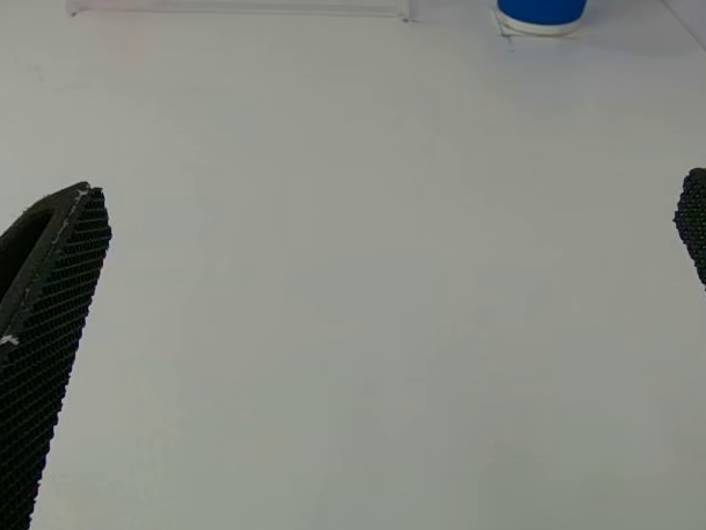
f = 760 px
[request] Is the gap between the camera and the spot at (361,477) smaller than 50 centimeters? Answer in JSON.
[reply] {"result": true}
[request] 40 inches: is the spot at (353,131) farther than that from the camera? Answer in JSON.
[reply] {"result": false}
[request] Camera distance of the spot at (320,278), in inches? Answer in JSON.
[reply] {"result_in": 12.5}
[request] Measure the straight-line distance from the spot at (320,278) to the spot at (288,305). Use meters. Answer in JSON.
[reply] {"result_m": 0.021}
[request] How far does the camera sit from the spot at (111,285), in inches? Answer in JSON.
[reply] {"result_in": 12.2}
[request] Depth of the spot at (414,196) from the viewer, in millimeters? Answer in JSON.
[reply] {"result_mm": 363}
